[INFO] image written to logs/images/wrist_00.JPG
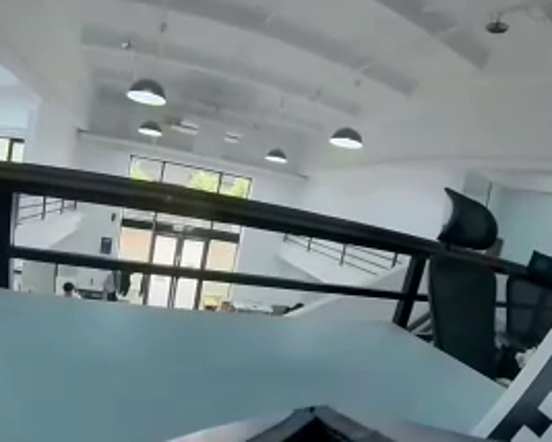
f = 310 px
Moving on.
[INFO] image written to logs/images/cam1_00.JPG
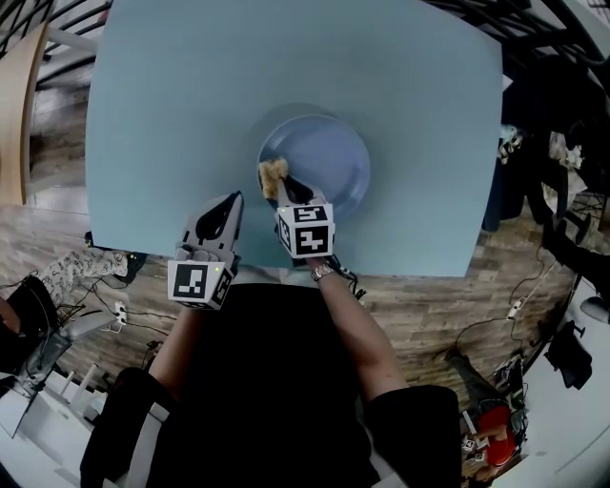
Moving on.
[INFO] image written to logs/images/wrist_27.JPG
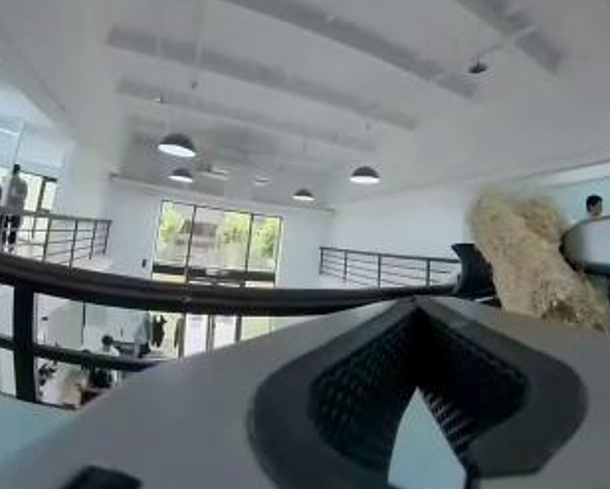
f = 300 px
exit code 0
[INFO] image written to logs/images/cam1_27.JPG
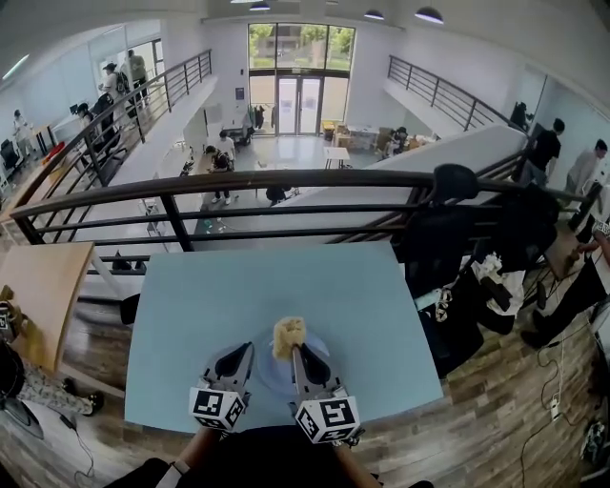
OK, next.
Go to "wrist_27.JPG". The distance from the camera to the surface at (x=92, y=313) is 6.8m.
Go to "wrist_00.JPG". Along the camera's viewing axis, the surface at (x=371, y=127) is 6.4m out.
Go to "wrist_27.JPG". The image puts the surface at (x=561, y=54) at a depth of 2.5m.
